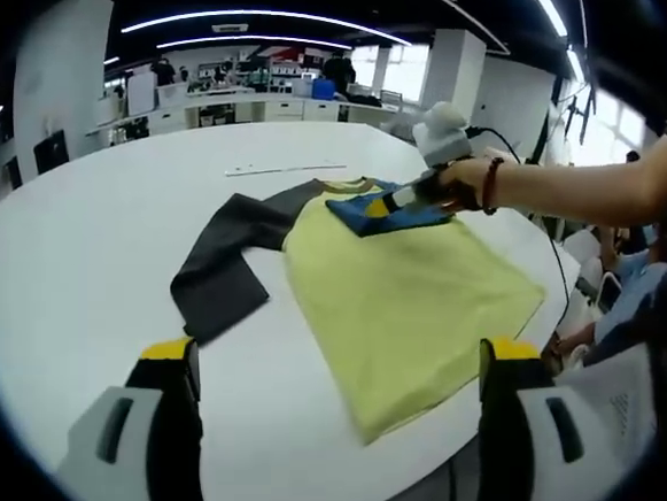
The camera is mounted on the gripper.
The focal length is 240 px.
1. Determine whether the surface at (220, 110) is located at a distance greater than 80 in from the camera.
yes
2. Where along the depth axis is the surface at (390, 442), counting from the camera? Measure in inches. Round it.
6 in
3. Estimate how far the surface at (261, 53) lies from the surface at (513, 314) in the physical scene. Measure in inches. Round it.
264 in
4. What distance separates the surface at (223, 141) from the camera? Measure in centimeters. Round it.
66 cm
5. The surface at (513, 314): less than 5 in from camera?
no
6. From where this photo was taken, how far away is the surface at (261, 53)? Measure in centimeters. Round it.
432 cm
